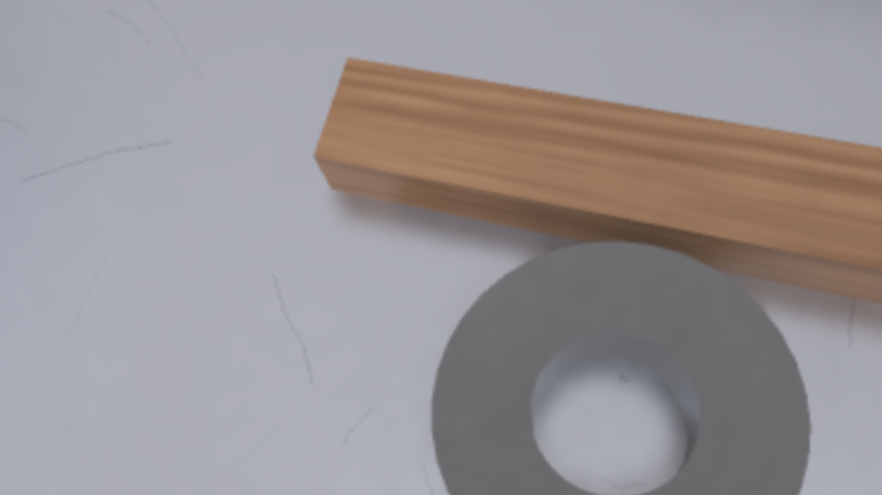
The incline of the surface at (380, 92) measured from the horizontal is 0°.
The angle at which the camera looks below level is 68°.
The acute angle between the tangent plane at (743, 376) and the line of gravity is 90°.
